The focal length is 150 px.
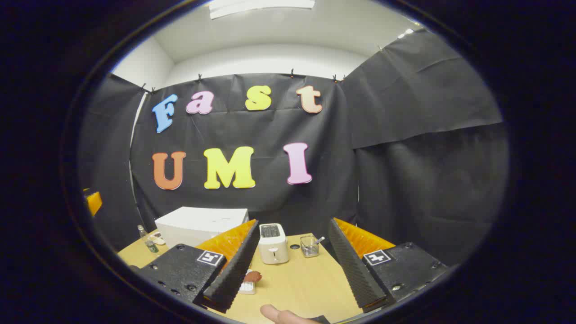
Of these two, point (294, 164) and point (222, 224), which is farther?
point (294, 164)

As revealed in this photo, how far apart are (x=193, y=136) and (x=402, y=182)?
4.402 ft

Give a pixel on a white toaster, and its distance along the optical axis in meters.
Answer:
(273, 243), 0.503 meters

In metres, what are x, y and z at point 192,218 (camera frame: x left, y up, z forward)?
(0.454, -0.281, 0.526)

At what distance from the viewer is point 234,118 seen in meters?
0.918

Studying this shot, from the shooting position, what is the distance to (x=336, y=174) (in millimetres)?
1016

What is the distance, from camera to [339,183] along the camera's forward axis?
1011mm

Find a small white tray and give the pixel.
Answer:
[246, 287]

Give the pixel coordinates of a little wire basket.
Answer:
[309,245]

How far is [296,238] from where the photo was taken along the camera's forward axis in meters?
0.781

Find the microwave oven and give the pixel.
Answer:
(200, 225)

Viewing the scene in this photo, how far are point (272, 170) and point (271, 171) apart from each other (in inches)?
0.48

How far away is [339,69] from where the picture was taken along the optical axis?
115.1 cm

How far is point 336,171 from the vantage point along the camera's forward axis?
101.7 centimetres

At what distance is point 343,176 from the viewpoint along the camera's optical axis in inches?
39.91

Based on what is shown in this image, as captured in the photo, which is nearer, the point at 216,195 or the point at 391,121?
the point at 391,121

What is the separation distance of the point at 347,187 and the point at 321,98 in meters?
0.826

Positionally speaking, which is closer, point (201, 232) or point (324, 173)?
point (201, 232)

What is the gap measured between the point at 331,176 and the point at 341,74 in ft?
3.914

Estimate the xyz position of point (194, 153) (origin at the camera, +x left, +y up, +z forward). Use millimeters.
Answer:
(652, 88, 840)

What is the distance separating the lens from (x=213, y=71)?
886 mm
